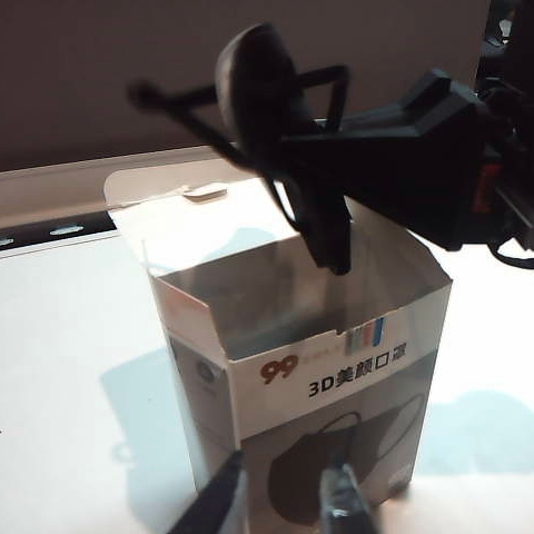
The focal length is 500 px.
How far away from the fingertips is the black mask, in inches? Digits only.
6.7
